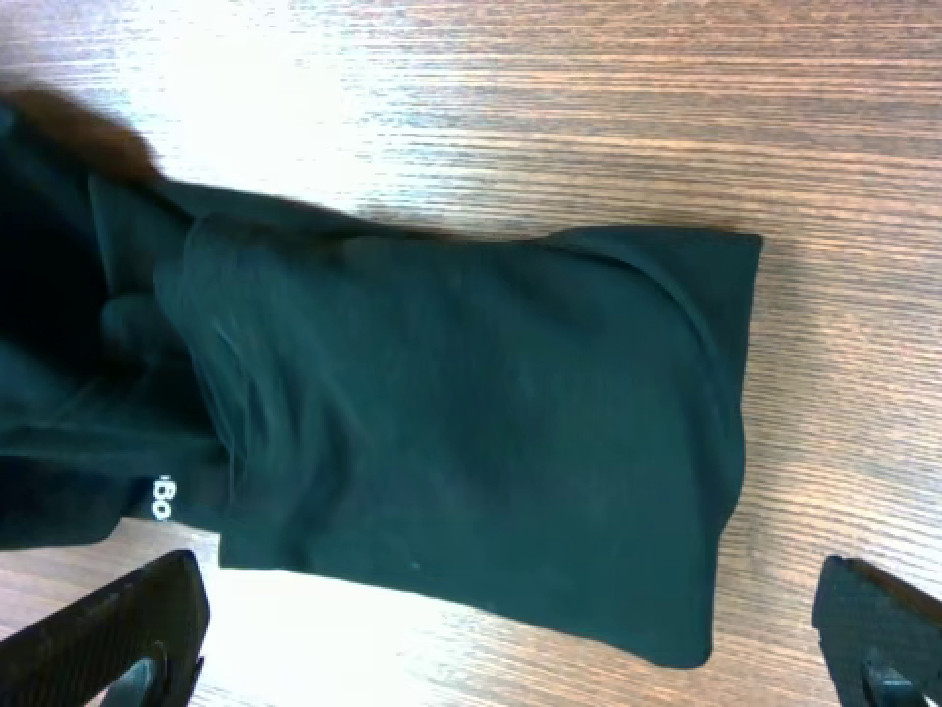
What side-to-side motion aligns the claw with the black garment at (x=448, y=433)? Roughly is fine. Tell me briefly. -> About 26 millimetres left, I think.
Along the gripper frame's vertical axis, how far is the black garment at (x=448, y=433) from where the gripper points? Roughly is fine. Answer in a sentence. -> It's 42 millimetres down.
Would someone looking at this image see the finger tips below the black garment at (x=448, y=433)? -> Yes.
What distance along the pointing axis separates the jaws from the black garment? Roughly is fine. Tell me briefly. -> Approximately 110 millimetres.
